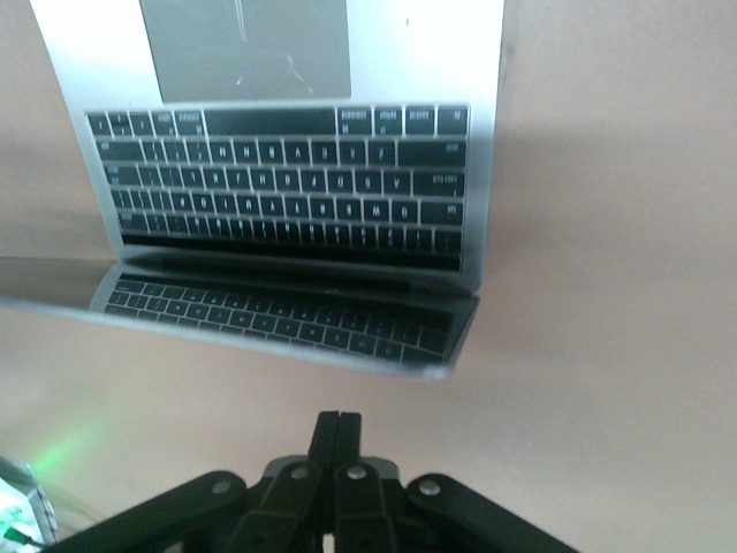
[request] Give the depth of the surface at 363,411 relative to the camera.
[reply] Roughly 37.9 centimetres
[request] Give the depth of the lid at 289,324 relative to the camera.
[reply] Roughly 28.7 centimetres
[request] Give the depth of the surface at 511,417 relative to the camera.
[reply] Roughly 34.0 centimetres
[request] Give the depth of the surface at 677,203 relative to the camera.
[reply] Roughly 24.6 centimetres
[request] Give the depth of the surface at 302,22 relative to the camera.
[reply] Roughly 25.1 centimetres
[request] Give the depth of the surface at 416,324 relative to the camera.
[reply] Roughly 27.9 centimetres
